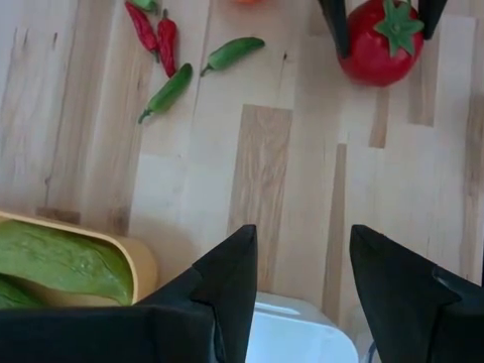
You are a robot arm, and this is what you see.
Query: In the camera image, if the gripper moves a little to the right, is it moving toward or away from the dark green vegetable at <241, 46>? Return JSON.
Result: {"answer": "away from"}
Query: Which is nearer the right edge of the frame, the red tomato at <375, 69> or the dark green vegetable at <241, 46>? Return JSON.
Result: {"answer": "the red tomato"}
